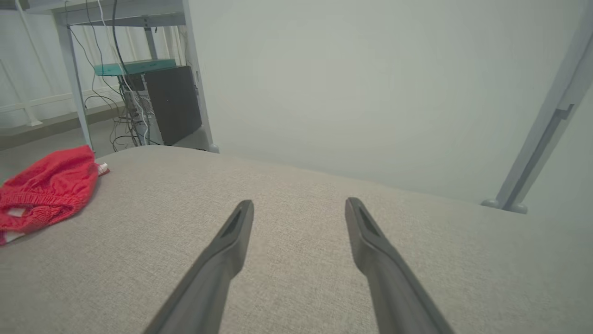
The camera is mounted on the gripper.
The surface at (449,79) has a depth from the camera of 52.8 centimeters.
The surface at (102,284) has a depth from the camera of 22.6 centimeters.
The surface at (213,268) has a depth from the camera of 7.4 centimeters.
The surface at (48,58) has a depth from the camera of 158.1 centimeters.
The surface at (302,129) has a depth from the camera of 73.1 centimeters.
